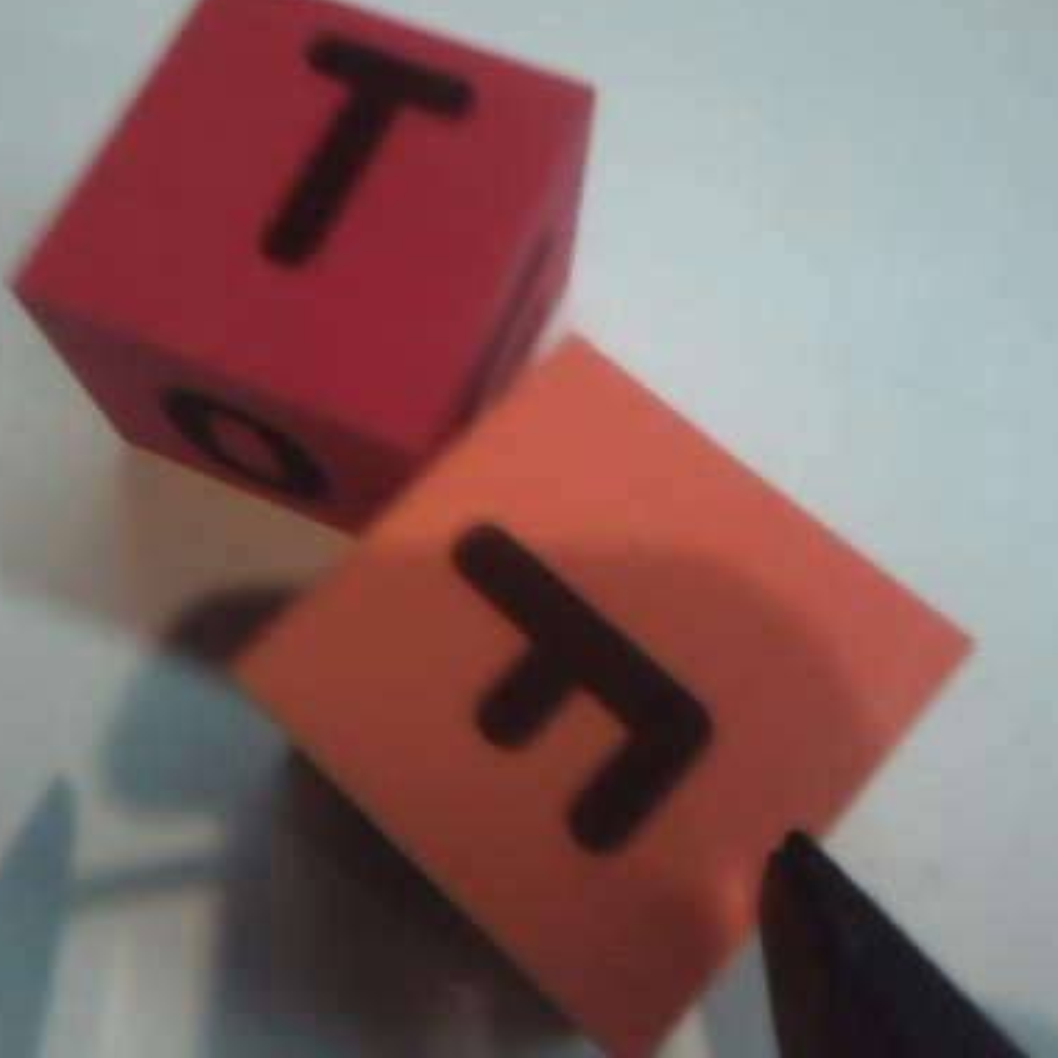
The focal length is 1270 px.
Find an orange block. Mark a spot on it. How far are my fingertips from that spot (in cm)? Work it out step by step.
Where the fingertips would meet: pixel (302, 878), depth ≈ 9.6 cm
Orange block: pixel (593, 668), depth ≈ 12.2 cm
Ahead = object depth - fingertip depth = 12.2 - 9.6 = 2.6 cm
Right of the fingertips ≈ 2.5 cm
Down from the fingertips ≈ -1.0 cm
Total distance = √(ahead² + right² + down²) = √(2.6² + 2.5² + (-1.0)²) = 3.7 cm
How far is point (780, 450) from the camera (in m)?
0.18
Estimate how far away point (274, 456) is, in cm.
15.9
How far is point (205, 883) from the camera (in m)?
0.16
